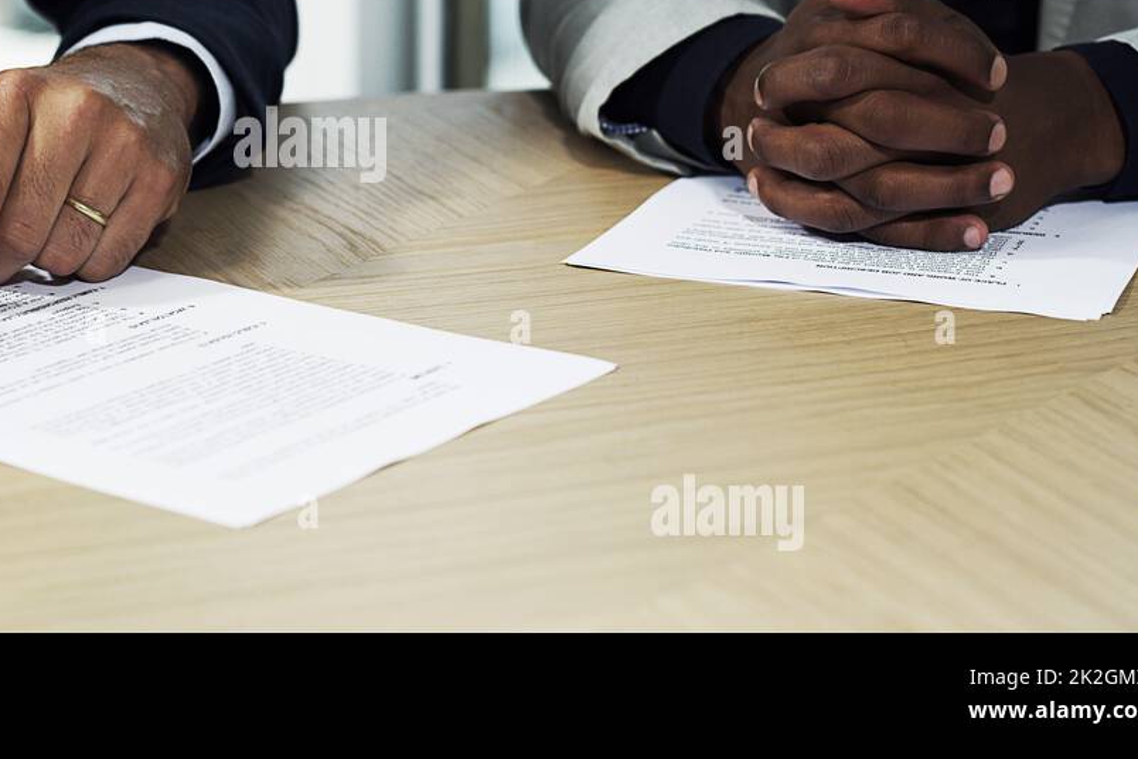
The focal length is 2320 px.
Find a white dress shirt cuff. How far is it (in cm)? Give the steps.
Position in the image: (191, 48)
Edge pixels: (112, 24), (231, 115)
Span in the image = √((231 - 112)² + (115 - 24)²) = 150 px
Real span ≈ 6.5 cm
Distance from the camera = focal length × real span / span in the image = 2320 × 6.5 / 150 = 100.5 cm
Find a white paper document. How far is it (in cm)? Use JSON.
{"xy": [128, 383], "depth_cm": 74.6}
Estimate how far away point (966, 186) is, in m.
0.882
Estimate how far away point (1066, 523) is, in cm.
65.7
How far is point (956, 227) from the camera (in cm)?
88.6
